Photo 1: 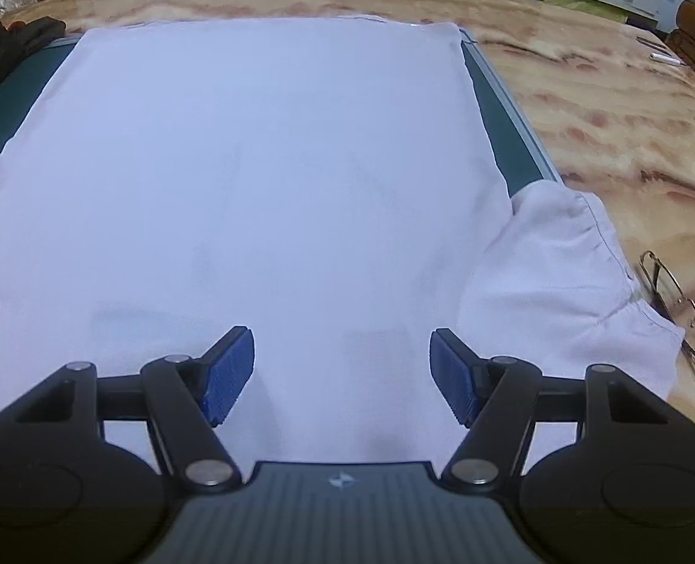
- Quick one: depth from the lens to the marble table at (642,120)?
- About 475 millimetres
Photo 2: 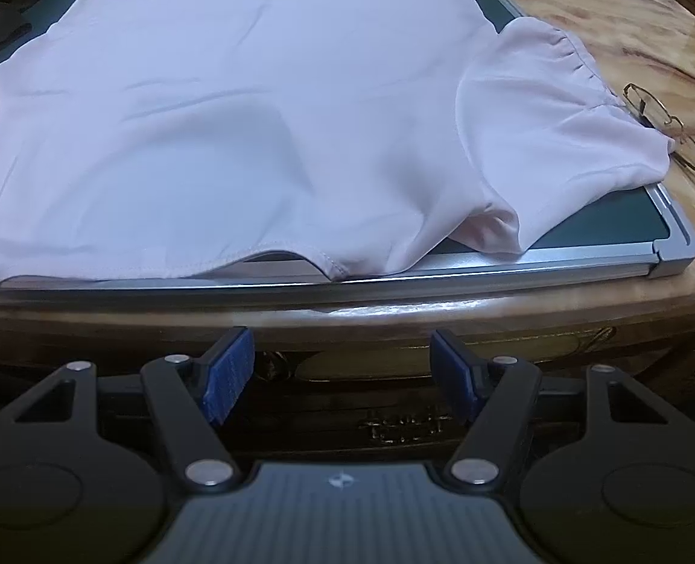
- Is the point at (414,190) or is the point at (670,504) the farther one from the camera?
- The point at (414,190)
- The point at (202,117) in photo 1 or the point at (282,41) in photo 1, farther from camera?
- The point at (282,41) in photo 1
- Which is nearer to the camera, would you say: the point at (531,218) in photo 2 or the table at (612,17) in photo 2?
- The point at (531,218) in photo 2
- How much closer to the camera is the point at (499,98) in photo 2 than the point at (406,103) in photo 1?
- 98 millimetres
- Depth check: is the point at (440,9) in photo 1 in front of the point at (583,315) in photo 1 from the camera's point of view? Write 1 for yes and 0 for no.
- 0
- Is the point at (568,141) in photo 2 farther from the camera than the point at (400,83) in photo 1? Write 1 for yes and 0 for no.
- 0
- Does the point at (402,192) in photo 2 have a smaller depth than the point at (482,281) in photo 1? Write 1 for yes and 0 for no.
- 1
